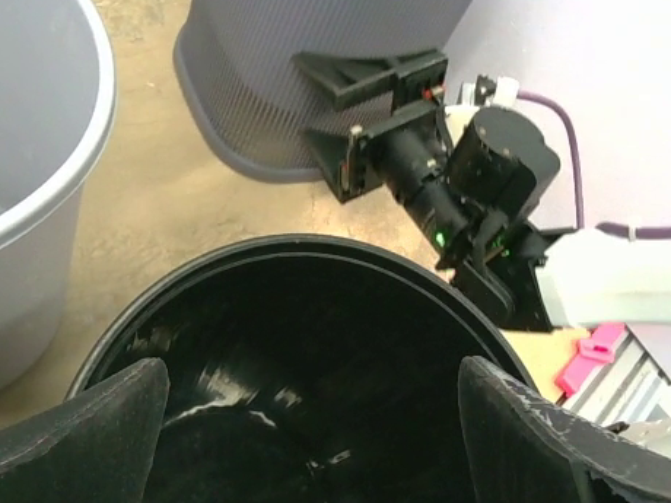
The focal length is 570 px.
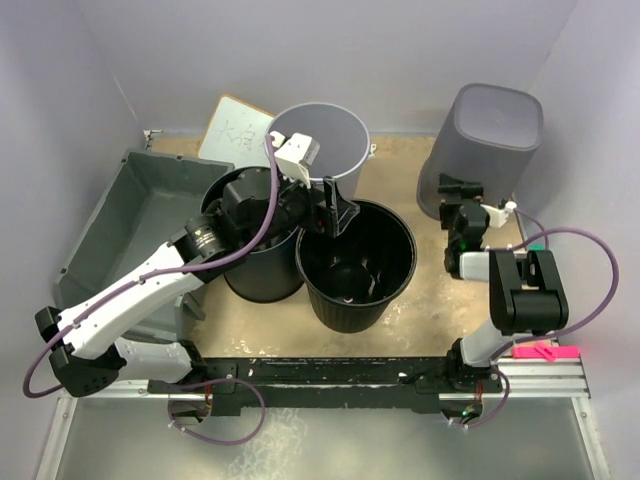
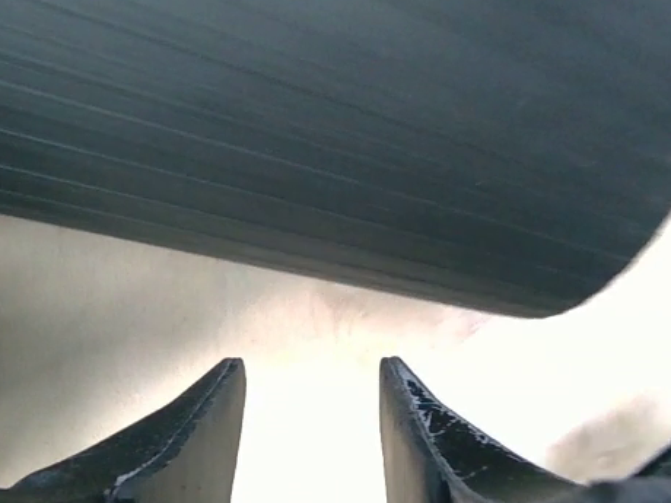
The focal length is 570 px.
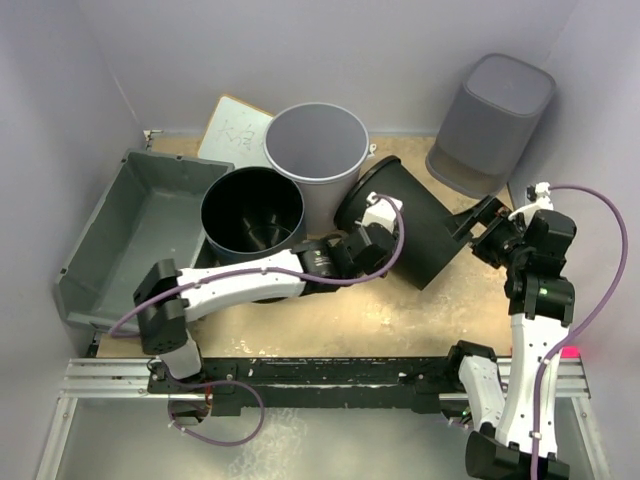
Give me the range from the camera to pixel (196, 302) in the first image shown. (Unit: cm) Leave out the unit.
28.7
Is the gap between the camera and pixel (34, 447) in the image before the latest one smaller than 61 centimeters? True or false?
True.
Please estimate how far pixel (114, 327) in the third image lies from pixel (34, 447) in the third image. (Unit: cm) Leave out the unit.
7.5
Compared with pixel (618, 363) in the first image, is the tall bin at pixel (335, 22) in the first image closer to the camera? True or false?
True.
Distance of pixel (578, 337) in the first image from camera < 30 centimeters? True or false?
False.
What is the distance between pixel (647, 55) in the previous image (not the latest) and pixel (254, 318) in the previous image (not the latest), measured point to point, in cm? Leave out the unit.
23.4
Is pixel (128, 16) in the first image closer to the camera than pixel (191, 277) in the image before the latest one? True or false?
False.
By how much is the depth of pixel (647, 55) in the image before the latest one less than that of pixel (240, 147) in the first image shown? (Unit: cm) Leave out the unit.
42.3
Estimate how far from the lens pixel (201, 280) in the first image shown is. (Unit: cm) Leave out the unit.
26.5
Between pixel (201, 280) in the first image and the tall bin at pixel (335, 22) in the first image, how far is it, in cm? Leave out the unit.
28.9
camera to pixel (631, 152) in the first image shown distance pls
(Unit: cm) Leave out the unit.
64.3
